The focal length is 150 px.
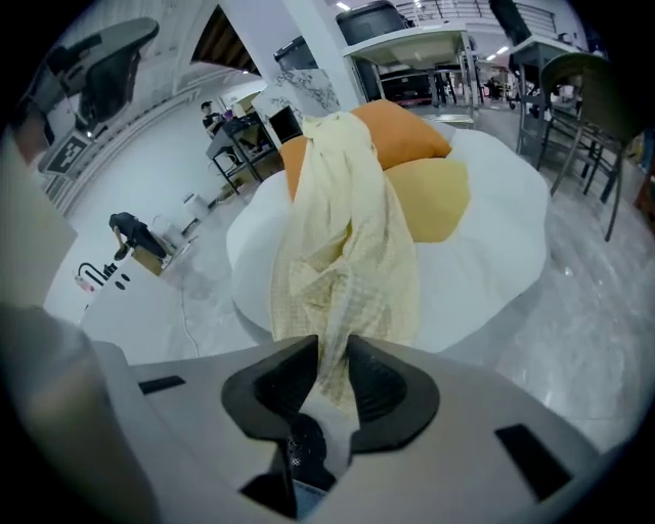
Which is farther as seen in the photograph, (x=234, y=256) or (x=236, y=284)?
(x=234, y=256)

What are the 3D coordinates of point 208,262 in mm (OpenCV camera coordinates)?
(-966, 27, 1024)

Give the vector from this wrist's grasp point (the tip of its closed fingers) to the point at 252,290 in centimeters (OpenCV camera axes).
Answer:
(-12.1, -0.2, 12.6)

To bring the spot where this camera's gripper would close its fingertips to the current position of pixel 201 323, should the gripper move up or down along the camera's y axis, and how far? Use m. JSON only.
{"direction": "down", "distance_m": 0.279}

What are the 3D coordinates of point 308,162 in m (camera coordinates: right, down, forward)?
(-0.063, -0.279, 0.396)

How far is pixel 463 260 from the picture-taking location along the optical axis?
18.3cm

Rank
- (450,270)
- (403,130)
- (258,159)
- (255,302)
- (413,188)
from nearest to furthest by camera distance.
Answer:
(450,270)
(255,302)
(413,188)
(403,130)
(258,159)

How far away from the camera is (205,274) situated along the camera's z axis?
0.918 meters

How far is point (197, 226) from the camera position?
2420mm

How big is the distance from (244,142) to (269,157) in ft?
1.772

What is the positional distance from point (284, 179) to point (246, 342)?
0.587m

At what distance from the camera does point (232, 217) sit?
1516 mm

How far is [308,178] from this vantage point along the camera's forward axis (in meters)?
0.371

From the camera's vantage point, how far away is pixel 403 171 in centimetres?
32.8

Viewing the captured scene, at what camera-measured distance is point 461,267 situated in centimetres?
18.0

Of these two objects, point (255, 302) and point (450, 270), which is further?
point (255, 302)

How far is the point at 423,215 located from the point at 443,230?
46 mm

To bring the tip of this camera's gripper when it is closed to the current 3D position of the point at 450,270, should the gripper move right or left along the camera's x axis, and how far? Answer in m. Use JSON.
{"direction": "right", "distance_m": 0.177}

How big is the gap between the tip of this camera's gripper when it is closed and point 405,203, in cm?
27.4

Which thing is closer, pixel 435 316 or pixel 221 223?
pixel 435 316

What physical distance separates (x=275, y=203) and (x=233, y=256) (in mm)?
209

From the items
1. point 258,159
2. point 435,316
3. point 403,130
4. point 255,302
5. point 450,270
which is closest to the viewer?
point 435,316

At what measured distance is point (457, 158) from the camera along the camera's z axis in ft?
0.994

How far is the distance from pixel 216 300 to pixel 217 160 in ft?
11.872

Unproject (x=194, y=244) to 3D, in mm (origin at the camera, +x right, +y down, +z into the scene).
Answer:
(-1791, -199, 1634)

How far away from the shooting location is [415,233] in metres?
0.234

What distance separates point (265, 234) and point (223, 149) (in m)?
2.467
